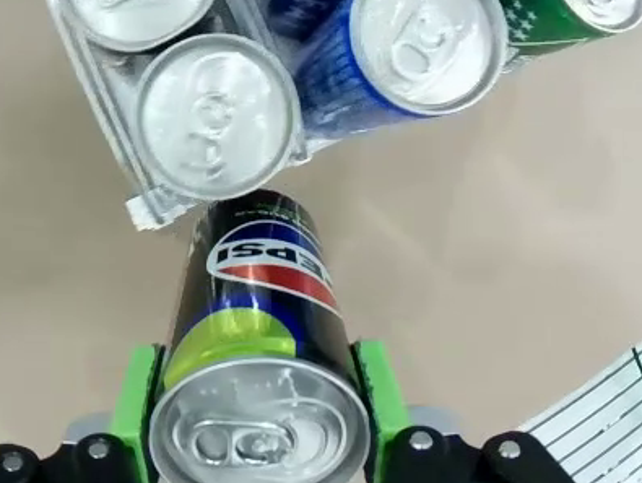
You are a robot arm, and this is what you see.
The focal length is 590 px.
How far does the black Pepsi can at (259,274) lie from the point of view of this shot (inches)? Roughly is fine. Tell me briefly.

It's about 6 in away.

camera to point (215,314) distance pls
[inches] Roughly is fine. Tell me briefly.

Estimated at 5 in.

Can you tell how far point (26,360) is from the camera (inches)? Roughly is fine. Tell me briefly.

Its depth is about 12 in.

